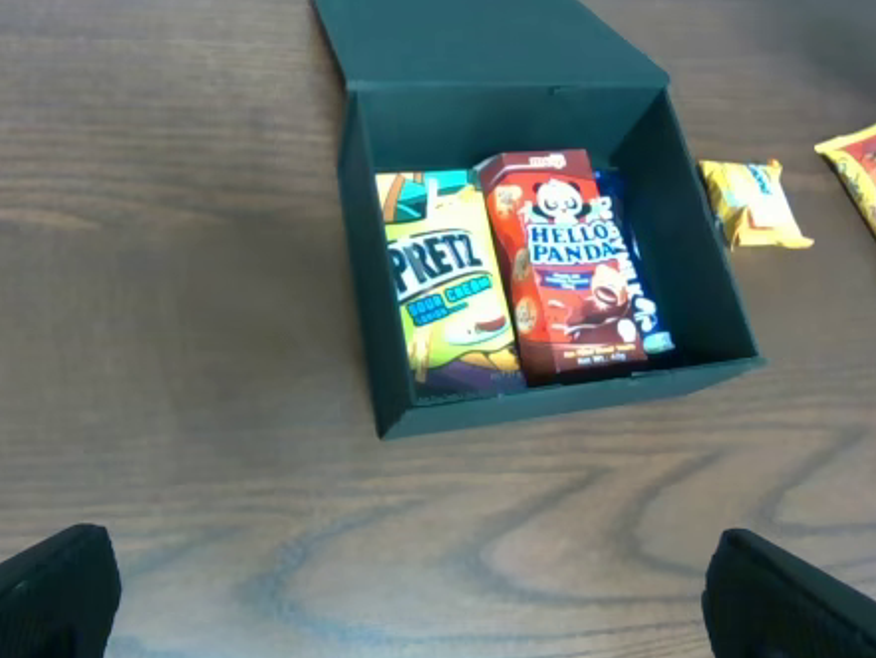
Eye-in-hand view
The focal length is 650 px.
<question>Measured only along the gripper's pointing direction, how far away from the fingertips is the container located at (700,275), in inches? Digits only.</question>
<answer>11.4</answer>
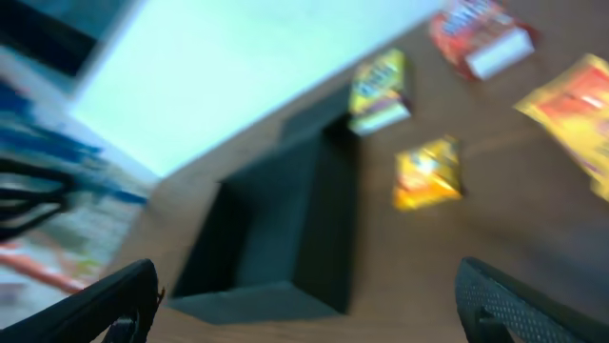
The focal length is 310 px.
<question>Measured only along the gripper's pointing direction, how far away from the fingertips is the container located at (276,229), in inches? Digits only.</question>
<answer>11.3</answer>
